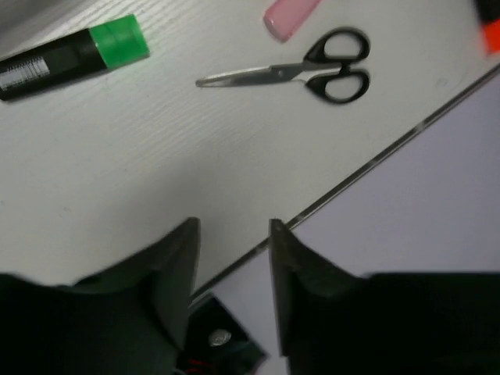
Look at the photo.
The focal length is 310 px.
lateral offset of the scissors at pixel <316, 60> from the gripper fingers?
The sideways correction needed to align the end effector with the scissors at pixel <316, 60> is 6.7 centimeters right.
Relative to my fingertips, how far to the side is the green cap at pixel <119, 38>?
The sideways correction needed to align the end effector with the green cap at pixel <119, 38> is 8.1 centimeters left.
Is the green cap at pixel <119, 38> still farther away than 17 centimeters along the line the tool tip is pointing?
no
